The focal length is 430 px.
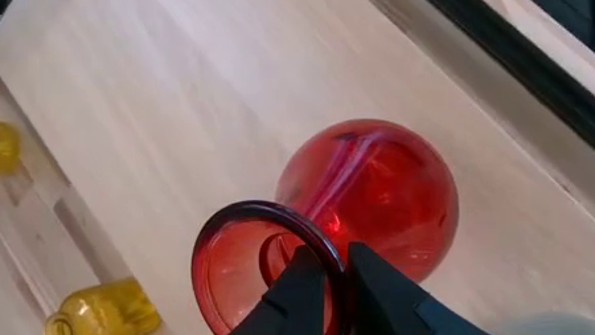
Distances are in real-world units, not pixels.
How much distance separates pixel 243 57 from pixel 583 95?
0.743 feet

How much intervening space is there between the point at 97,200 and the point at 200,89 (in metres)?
0.096

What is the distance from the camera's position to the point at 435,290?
189mm

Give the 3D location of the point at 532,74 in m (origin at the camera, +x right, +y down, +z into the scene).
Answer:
(0.164, -0.065, 0.306)

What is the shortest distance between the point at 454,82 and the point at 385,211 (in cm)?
8.6

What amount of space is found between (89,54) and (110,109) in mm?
38

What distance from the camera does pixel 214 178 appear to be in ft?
0.759

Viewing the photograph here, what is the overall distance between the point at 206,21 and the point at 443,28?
0.190 meters

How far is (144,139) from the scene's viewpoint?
9.80 inches

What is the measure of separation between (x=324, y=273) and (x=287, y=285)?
0.40 inches

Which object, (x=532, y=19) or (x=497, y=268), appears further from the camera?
(x=532, y=19)

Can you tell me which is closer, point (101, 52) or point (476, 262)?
point (476, 262)

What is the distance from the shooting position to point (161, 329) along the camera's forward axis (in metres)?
0.413

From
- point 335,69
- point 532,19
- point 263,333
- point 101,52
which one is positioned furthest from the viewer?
point 532,19

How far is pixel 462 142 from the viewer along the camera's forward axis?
0.189 m

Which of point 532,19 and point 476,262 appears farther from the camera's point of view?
point 532,19

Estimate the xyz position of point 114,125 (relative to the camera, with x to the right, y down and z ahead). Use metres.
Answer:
(-0.110, -0.025, 0.257)

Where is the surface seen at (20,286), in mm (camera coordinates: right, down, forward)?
(-322, 138, 485)

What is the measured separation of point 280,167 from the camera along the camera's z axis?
21.8 centimetres

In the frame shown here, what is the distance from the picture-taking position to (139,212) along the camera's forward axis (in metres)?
0.249

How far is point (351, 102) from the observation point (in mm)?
207

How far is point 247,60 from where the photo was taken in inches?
8.96

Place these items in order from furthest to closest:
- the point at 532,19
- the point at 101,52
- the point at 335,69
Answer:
the point at 532,19
the point at 101,52
the point at 335,69
